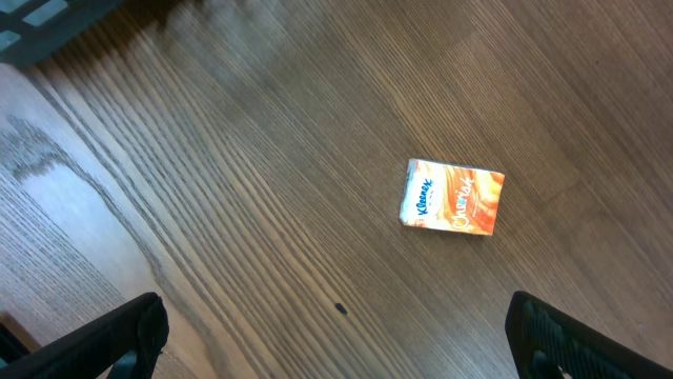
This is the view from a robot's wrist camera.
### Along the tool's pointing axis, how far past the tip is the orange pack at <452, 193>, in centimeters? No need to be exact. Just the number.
17

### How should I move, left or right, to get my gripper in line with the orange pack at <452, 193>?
right

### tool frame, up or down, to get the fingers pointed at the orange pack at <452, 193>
down

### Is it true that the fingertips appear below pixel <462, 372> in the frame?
no

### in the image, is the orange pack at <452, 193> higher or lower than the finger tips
higher

